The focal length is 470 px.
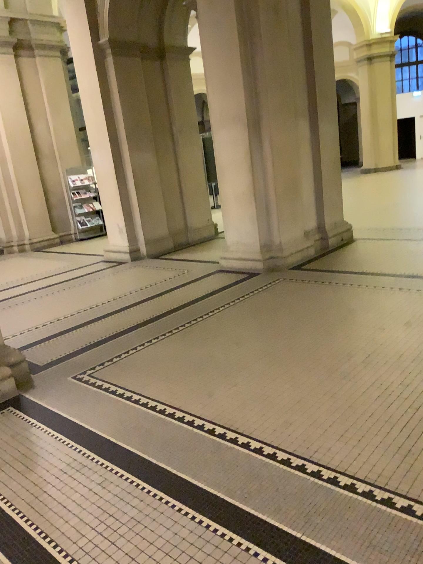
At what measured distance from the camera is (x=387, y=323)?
3572 millimetres

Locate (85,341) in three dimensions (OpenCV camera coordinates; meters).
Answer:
(-1.08, 0.57, 4.05)

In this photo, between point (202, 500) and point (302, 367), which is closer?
point (202, 500)

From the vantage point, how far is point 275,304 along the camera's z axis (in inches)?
171

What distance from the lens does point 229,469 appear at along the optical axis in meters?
2.17

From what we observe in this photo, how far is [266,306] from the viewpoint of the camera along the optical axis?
4.33 m

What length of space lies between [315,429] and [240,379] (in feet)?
2.46

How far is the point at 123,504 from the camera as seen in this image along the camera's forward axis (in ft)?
6.66

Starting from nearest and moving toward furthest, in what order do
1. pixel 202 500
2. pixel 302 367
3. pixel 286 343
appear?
pixel 202 500
pixel 302 367
pixel 286 343

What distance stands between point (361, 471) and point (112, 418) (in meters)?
1.42

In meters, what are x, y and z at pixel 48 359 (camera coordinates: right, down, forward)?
(-1.30, 0.67, 3.77)

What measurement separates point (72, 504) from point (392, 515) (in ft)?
4.39

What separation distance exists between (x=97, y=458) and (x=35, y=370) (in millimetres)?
1445

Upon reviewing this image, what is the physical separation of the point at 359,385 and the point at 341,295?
1.74 meters

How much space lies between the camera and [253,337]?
3676mm

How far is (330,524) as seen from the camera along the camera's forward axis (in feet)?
5.81

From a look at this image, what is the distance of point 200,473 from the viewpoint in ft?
7.09

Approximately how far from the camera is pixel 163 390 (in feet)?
9.92

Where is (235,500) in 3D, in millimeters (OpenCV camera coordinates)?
(106, 944, 1969)

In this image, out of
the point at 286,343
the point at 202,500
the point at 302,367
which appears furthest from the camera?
the point at 286,343

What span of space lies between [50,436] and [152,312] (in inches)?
80.0
